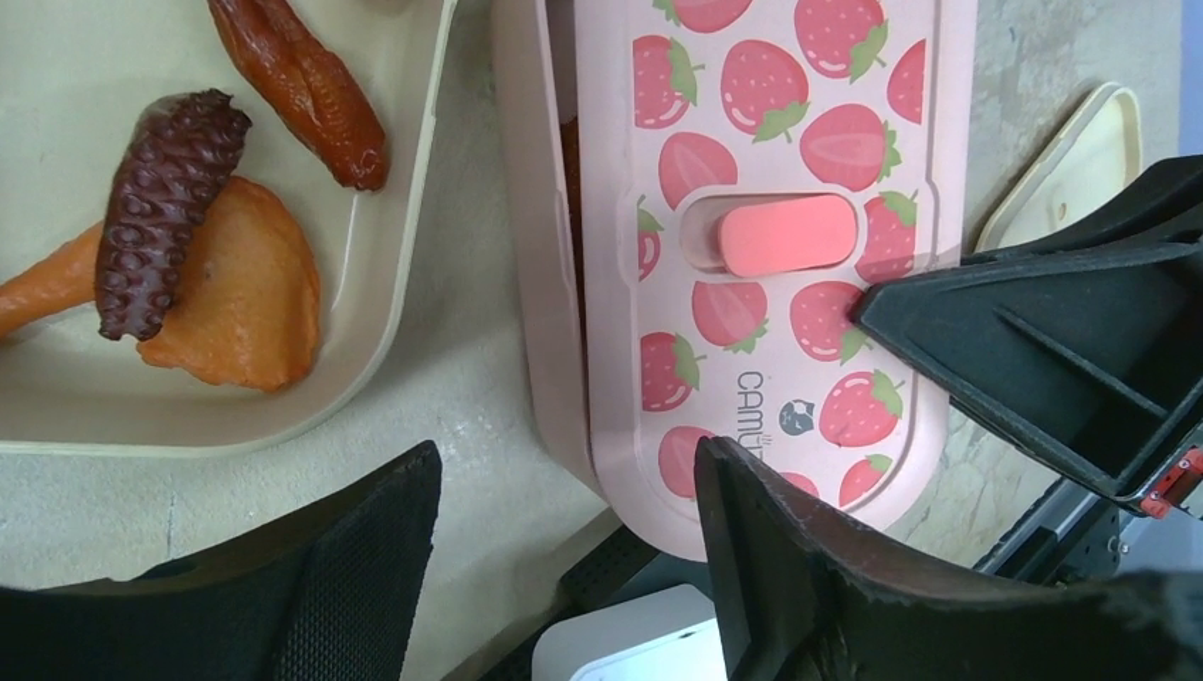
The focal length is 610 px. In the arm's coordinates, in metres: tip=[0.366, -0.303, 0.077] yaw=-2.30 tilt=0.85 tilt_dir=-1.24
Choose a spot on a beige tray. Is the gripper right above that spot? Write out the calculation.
Beige tray: pixel (114, 53)
Where the gripper would land: (491, 396)
Error right in the picture: about -0.092 m
Error up in the picture: about 0.089 m
Picture right, in the arm's axes = (cos(yaw), sin(yaw)) = (cos(-2.30), sin(-2.30)) = (-0.666, -0.746)
Picture up, in the arm's axes = (-sin(yaw), cos(yaw)) = (0.746, -0.666)
Move = error right * picture right + error up * picture up = -0.092 * (-0.666, -0.746) + 0.089 * (0.746, -0.666) = (0.128, 0.009) m
Goal = tip + move = (0.366, -0.303) + (0.128, 0.009) = (0.494, -0.294) m
Length of the move = sqrt(0.128^2 + 0.009^2) = 0.128 m
Lined up (within 0.02 m)? 0.128 >= 0.02, so no
